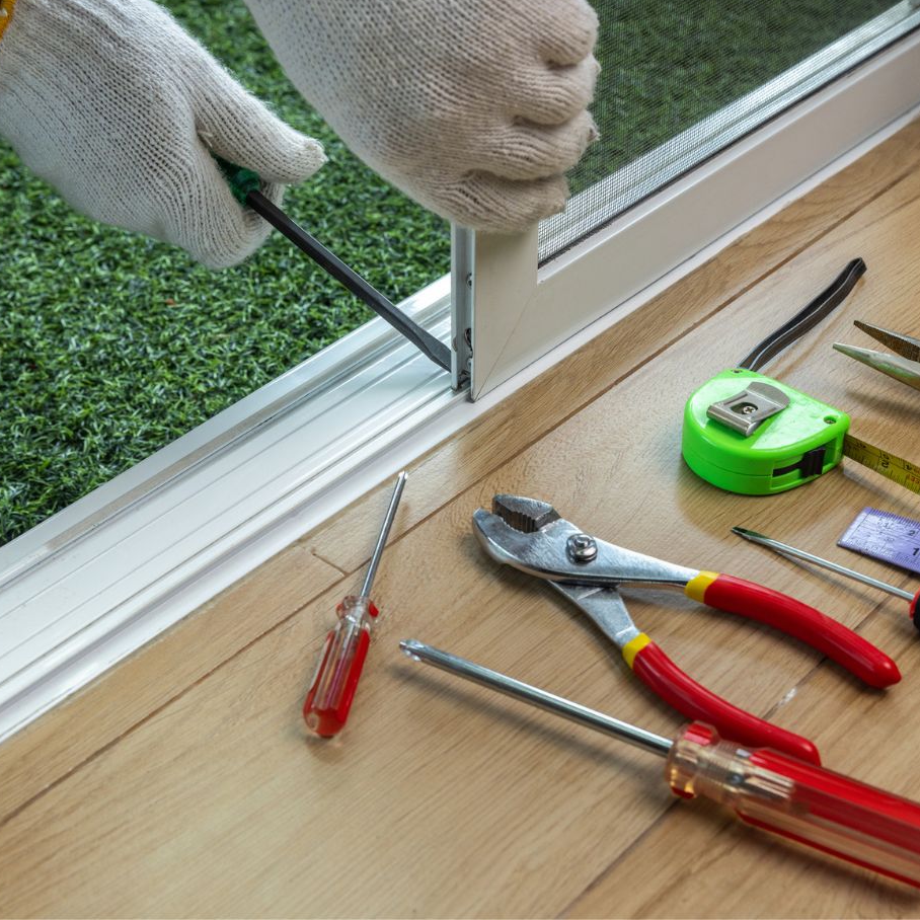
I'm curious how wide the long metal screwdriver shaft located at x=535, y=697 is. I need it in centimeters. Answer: 0.6 centimeters.
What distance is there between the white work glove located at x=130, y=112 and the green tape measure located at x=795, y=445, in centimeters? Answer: 27.1 centimeters.
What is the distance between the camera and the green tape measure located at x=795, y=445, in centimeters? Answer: 81.4 centimeters.
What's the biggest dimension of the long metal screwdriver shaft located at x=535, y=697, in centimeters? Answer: 9.6 centimeters.
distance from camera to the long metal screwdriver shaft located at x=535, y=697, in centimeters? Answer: 73.6 centimeters.
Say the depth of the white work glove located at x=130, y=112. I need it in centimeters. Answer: 80.8 centimeters.
